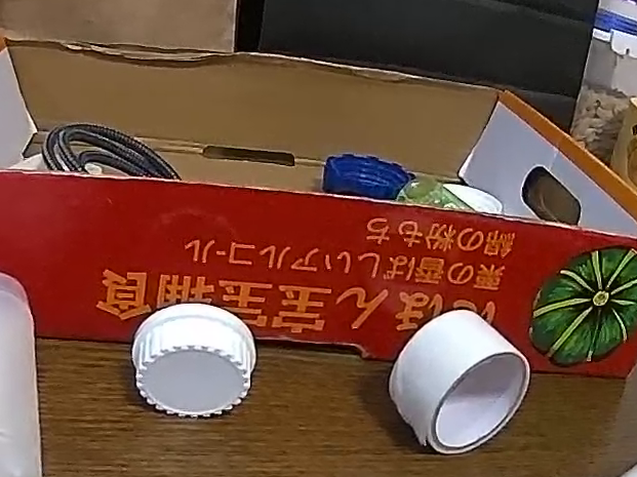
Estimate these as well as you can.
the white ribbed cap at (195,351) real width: 0.039 metres
